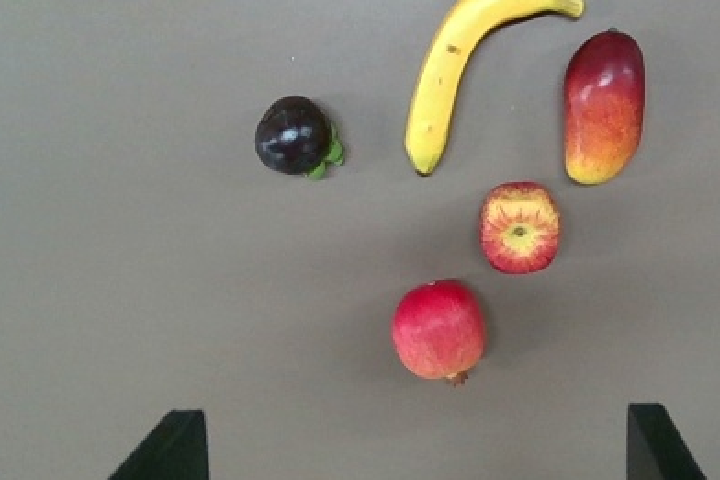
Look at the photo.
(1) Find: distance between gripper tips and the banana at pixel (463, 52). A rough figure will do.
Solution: Around 416 mm
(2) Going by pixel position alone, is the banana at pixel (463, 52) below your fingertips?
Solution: No
